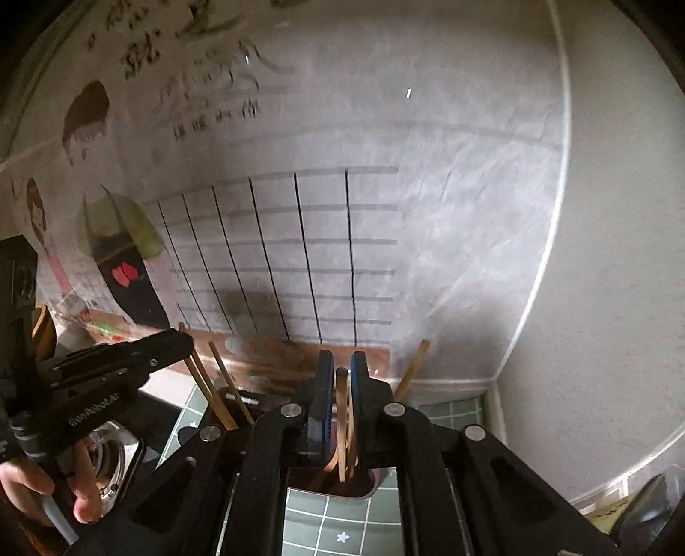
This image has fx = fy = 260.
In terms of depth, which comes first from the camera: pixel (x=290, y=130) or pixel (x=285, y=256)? Pixel (x=290, y=130)
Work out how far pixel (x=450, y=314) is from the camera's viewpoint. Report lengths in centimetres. Around 24.9 cm
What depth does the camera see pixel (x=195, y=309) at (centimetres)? Around 31.2 cm
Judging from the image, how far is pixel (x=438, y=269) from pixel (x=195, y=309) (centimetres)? Around 29.7 cm
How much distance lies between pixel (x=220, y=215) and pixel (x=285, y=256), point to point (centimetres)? Around 7.6 cm
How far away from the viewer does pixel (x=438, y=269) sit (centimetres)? Around 22.2 cm
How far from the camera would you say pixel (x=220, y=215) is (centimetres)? Around 22.4 cm
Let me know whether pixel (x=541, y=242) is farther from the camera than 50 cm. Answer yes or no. No
